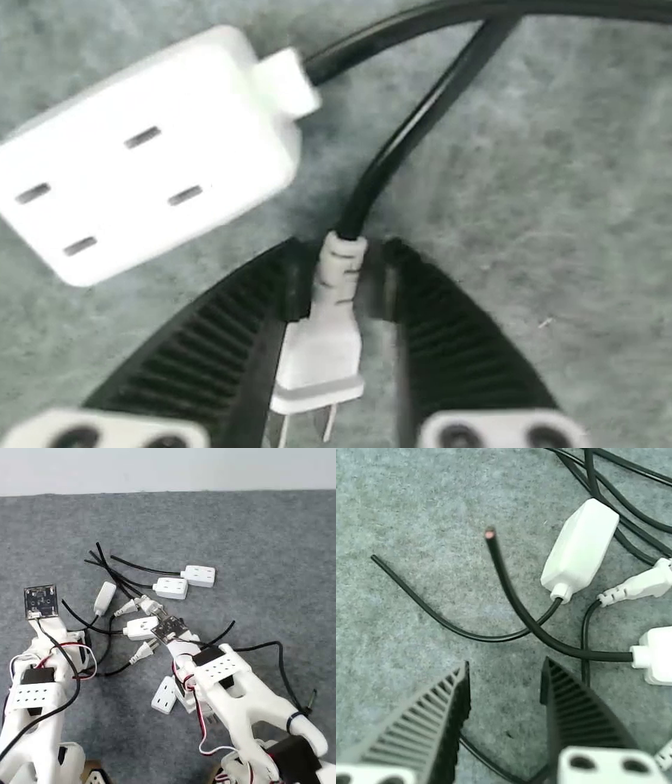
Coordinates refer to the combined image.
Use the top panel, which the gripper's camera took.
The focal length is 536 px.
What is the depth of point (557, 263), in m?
0.121
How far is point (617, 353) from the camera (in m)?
0.132
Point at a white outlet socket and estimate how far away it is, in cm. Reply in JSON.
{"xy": [143, 175], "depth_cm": 8.5}
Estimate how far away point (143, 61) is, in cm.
9.7
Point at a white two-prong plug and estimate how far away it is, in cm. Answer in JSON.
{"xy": [319, 349], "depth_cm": 11.8}
